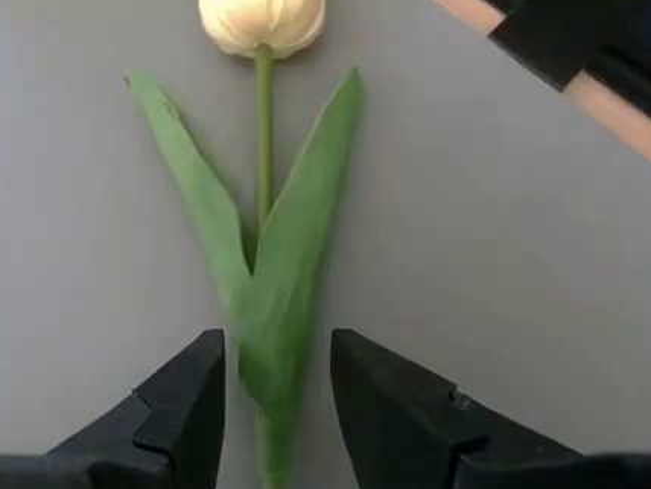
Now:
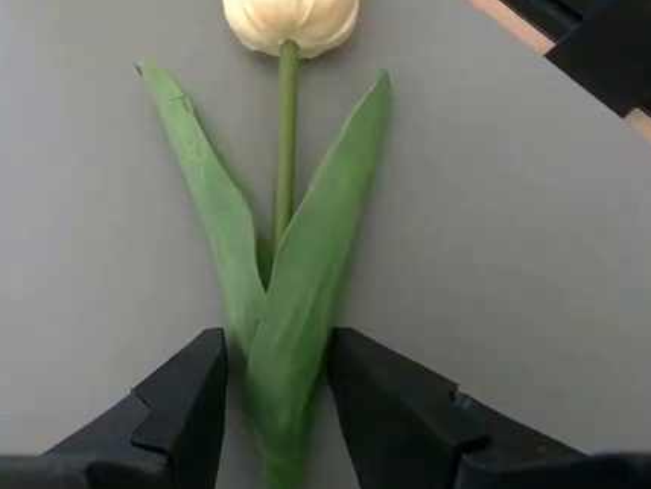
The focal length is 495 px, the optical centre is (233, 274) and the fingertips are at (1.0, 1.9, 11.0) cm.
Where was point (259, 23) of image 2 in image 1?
[234, 30]
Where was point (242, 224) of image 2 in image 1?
[228, 218]
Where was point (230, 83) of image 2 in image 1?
[210, 85]
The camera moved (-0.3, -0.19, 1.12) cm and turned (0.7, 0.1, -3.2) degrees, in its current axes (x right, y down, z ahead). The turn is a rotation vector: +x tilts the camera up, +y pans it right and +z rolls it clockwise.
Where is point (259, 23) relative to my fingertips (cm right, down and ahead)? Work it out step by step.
In image 1: (234, 30)
Lens distortion: small
Corrected for the turn = (234, 30) rotated by (-0.7, -0.1, 3.2) degrees = (247, 38)
Parallax in y = 38 - 23 = 15 px
Pixels from centre = 38 - 274 = -236 px
Depth = (focal length × move down - pixels from centre × move ahead) / parallax = (495 × (-0.19) - (-236) × 1.12) / 15 = (-94.05 - (-264.32)) / 15 = 170.27 / 15 = 11.4 cm
Right of the camera = (x - centre x) × depth / focal length = (259 - 233) × 11.4 / 495 = 0.6 cm
Down from the camera = (y - centre y) × depth / focal length = (23 - 274) × 11.4 / 495 = -5.8 cm
Offset = (right, down, depth) - fingertips = (0.6, -5.8, 11.4) - (1.0, 1.9, 11.0) = (-0.4, -7.7, 0.4) cm
Between the fingers? no
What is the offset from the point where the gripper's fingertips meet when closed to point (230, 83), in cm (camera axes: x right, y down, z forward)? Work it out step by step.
In image 1: (210, 85)
Lens distortion: small
Corrected for the turn = (210, 85) rotated by (-0.7, -0.1, 3.2) degrees = (220, 91)
Parallax in x = 220 - 230 = -10 px
Pixels from centre = 220 - 233 = -13 px
Depth = (focal length × move right - pixels from centre × move ahead) / parallax = (495 × (-0.3) - (-13) × 1.12) / (-10) = (-148.5 - (-14.56)) / (-10) = -133.94 / (-10) = 13.4 cm
Right of the camera = (x - centre x) × depth / focal length = (230 - 233) × 13.4 / 495 = -0.1 cm
Down from the camera = (y - centre y) × depth / focal length = (83 - 274) × 13.4 / 495 = -5.2 cm
Offset = (right, down, depth) - fingertips = (-0.1, -5.2, 13.4) - (1.0, 1.9, 11.0) = (-1.1, -7.1, 2.4) cm
Between the fingers? no
